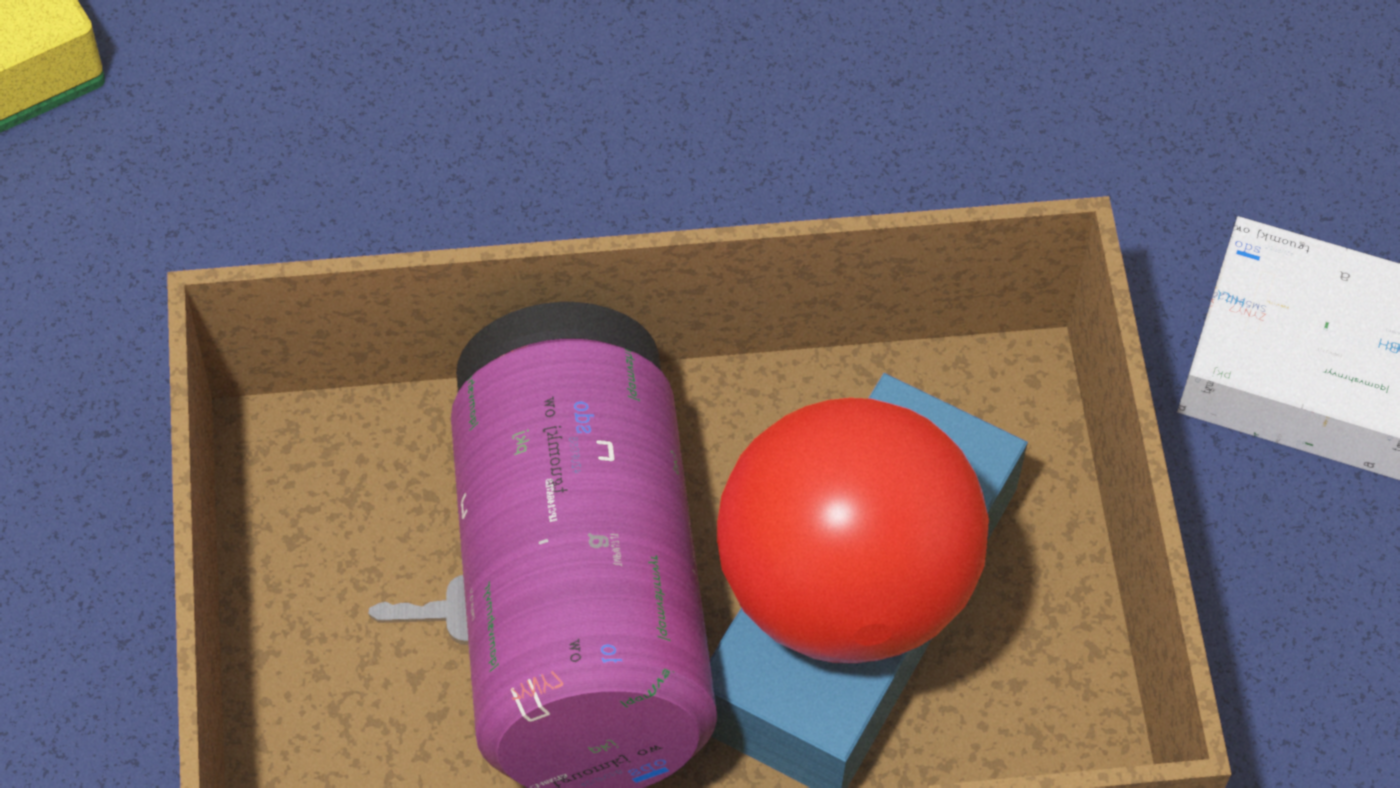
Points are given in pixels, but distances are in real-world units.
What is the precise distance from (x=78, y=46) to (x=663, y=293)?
0.231m

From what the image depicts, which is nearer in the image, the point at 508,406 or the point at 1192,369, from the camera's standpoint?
the point at 508,406

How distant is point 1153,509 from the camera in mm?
912

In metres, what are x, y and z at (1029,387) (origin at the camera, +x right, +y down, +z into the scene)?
(0.111, -0.002, 1.009)

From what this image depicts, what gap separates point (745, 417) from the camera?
1.001 meters

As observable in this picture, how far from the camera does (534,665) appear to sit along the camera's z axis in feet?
2.833

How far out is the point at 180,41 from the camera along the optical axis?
1.076m

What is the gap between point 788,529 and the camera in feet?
2.827

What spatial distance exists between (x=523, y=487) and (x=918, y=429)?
4.74 inches

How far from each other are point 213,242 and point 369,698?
0.601ft

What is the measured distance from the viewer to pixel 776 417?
1.001m

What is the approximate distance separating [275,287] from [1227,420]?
0.318 m

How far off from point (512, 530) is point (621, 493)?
0.113 feet

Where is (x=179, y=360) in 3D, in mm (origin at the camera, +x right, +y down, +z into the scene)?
(-160, -10, 924)

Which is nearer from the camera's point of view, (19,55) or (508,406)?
(508,406)

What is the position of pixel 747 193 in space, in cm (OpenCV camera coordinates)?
(1.7, -7.0, 104.9)

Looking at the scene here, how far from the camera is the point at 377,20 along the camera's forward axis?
3.551 feet

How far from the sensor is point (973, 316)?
1008 mm

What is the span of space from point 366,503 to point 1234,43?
35.9cm

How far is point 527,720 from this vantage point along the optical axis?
868mm
